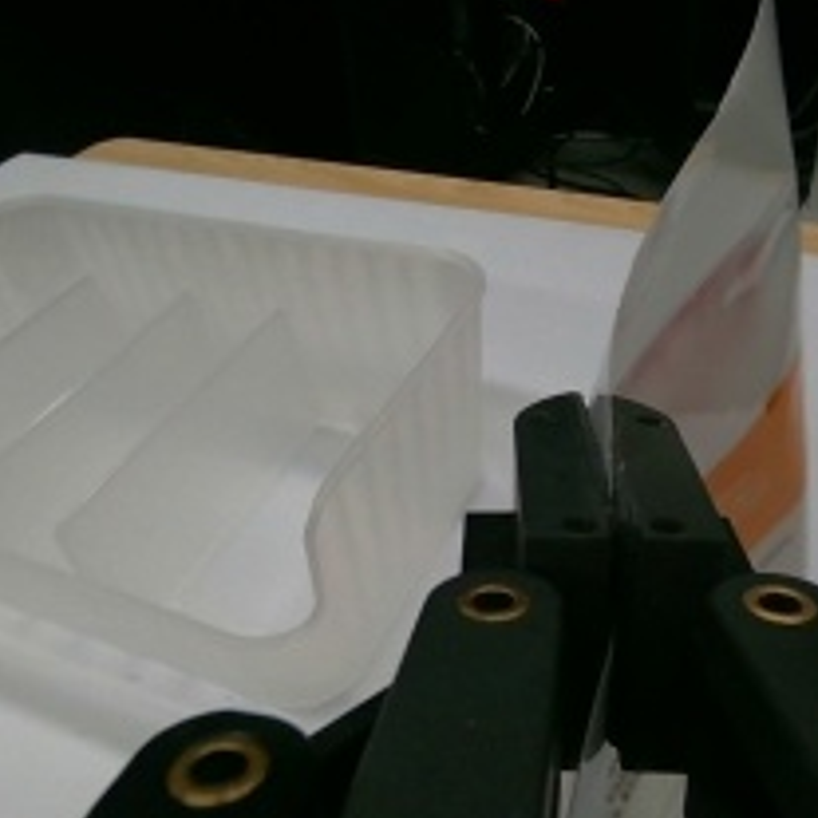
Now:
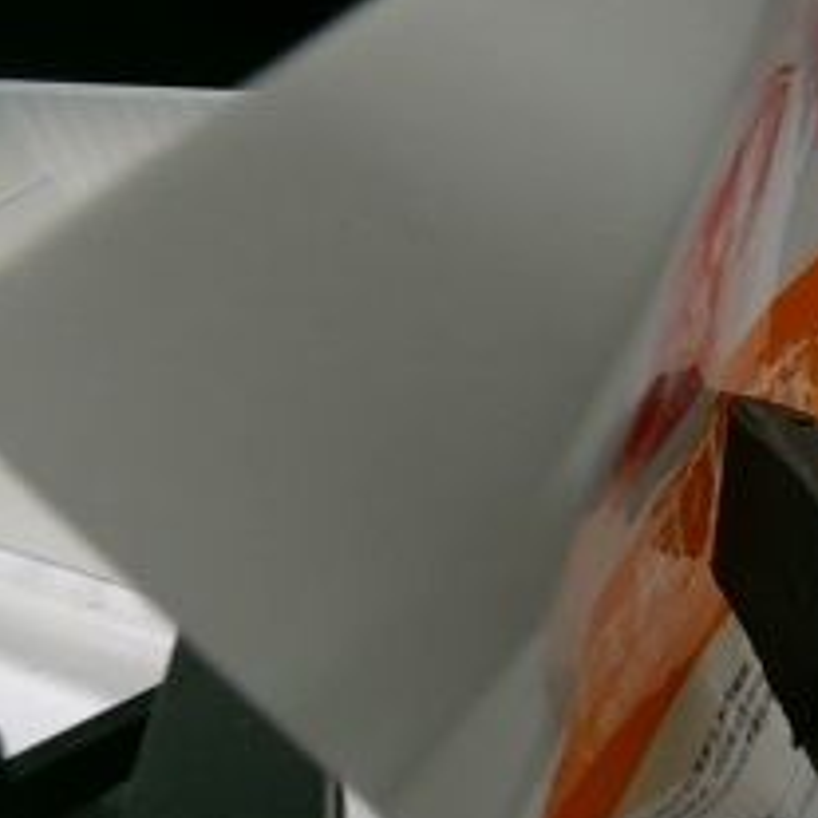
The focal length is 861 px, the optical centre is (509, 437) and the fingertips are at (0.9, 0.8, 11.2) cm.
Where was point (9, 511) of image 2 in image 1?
[63, 596]
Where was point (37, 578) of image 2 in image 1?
[82, 650]
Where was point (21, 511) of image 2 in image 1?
[74, 597]
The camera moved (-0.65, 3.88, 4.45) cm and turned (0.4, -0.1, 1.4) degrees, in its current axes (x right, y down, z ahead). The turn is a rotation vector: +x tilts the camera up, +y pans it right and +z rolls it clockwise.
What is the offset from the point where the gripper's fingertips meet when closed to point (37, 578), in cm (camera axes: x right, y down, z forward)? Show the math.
Match in image 1: (82, 650)
Lens distortion: small
With the camera's turn undone = (82, 650) rotated by (-0.4, 0.1, -1.4) degrees = (89, 667)
Shift in y = 667 − 578 = 89 px
Pixels from centre = 667 − 437 = 230 px
Depth = (focal length × move down − pixels from centre × move ahead) / shift = (861 × 3.88 − 230 × 4.45) / 89 = (3340.68 − 1023.5) / 89 = 2317.18 / 89 = 26.0 cm
Right of the camera = (x − centre x) × depth / focal length = (37 − 509) × 26.0 / 861 = -14.3 cm
Down from the camera = (y − centre y) × depth / focal length = (578 − 437) × 26.0 / 861 = 4.3 cm
Offset = (right, down, depth) − fingertips = (-14.3, 4.3, 26.0) − (0.9, 0.8, 11.2) = (-15.2, 3.5, 14.8) cm
If I closed now, would that point be between the fingertips? no
